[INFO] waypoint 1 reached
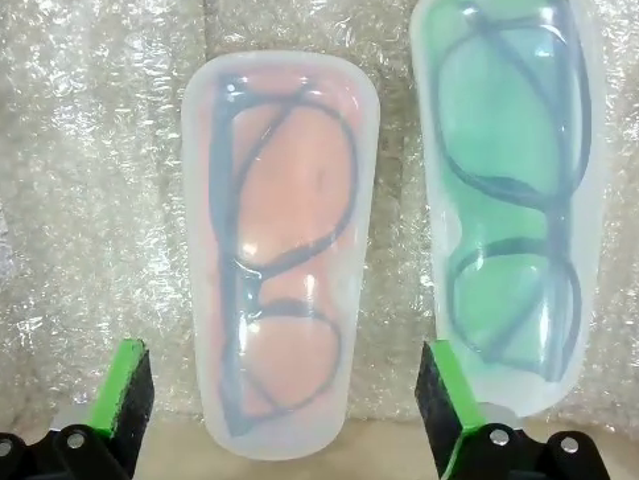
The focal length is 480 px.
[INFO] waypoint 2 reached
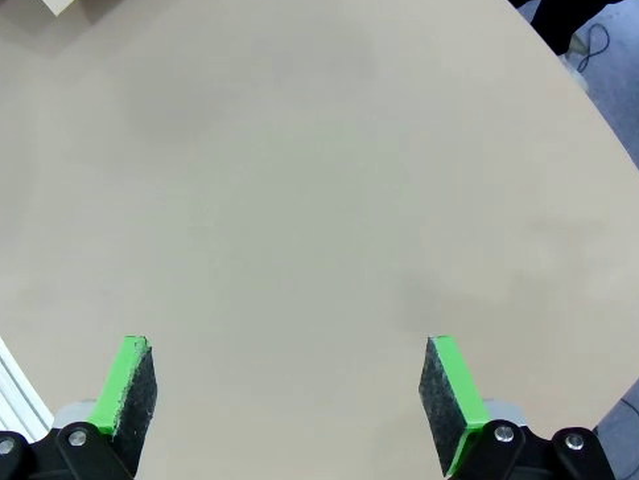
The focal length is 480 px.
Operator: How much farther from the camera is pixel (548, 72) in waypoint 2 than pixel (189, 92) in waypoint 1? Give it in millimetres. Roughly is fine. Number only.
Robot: 266
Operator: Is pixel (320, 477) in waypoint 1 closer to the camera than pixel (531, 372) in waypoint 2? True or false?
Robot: True.
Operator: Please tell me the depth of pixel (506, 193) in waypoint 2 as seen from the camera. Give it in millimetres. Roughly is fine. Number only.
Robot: 410
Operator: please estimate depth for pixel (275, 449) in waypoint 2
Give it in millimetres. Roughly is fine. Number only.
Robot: 387
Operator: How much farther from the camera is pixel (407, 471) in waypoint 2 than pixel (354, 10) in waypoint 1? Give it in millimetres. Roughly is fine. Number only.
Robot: 246
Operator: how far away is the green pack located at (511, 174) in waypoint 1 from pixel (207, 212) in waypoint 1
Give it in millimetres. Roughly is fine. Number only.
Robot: 106
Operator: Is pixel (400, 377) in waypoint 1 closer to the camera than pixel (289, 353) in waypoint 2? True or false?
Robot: True.
